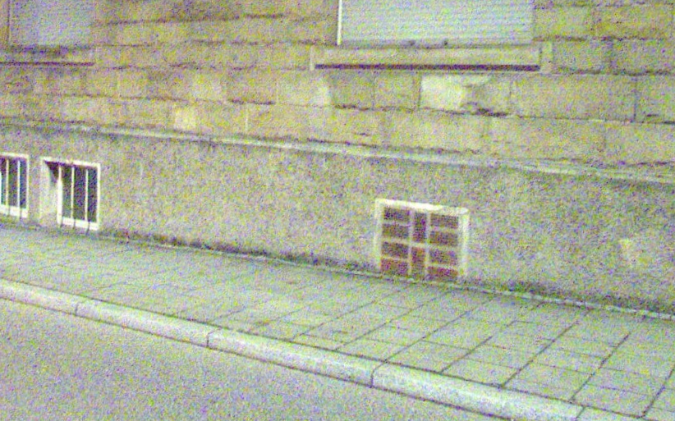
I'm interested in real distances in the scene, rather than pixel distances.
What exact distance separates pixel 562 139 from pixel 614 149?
327 mm

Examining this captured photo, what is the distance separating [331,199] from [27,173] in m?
4.48

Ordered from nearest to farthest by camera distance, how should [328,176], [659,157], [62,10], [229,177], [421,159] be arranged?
[659,157] → [421,159] → [328,176] → [229,177] → [62,10]

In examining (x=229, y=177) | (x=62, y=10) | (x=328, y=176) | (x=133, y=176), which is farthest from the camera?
(x=62, y=10)

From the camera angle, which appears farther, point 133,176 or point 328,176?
point 133,176

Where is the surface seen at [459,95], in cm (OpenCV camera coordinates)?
(91, -86, 649)

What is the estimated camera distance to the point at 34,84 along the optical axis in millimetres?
8926

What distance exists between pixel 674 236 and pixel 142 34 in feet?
16.3

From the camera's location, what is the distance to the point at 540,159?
6265 millimetres

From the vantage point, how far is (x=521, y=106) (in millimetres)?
6301

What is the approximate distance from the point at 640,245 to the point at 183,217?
3.92 m

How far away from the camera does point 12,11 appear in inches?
368

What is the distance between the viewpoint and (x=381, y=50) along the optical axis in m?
6.72

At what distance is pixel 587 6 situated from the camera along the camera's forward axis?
5.96 metres

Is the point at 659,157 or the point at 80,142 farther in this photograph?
the point at 80,142

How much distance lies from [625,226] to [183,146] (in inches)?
152

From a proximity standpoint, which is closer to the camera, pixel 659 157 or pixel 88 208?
pixel 659 157

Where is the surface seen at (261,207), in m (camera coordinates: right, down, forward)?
(-0.68, -0.02, 7.45)

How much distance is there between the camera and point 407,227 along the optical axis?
6.78 metres

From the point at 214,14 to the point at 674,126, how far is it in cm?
388

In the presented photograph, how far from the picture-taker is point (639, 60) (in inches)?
230

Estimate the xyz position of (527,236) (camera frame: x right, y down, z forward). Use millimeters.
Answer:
(1312, 162, 6306)

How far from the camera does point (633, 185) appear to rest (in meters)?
5.96
